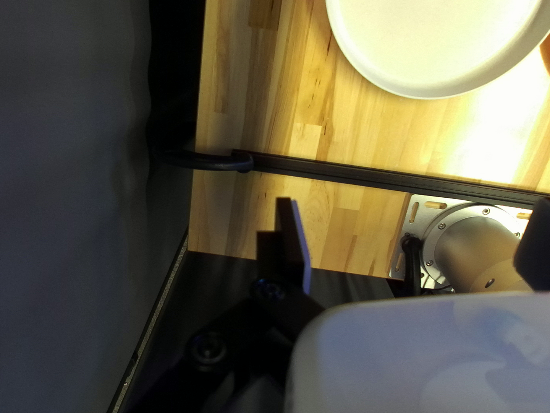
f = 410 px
Is the spot at column 400, row 197 more than 370 mm from where the picture was taken? Yes or no?
yes

Would you say the spot at column 48, row 346 is behind the spot at column 21, row 252, depth-wise, from the camera's view? Yes or no?
yes

Distance, the spot at column 98, row 66 to the spot at column 21, row 252?
roughly 213 mm

Would you say the spot at column 307, row 272 or the spot at column 238, row 217 is farther from the camera?
the spot at column 238, row 217

Could you check if the spot at column 98, row 66 is closer to the camera than 600 mm? Yes or no?
yes

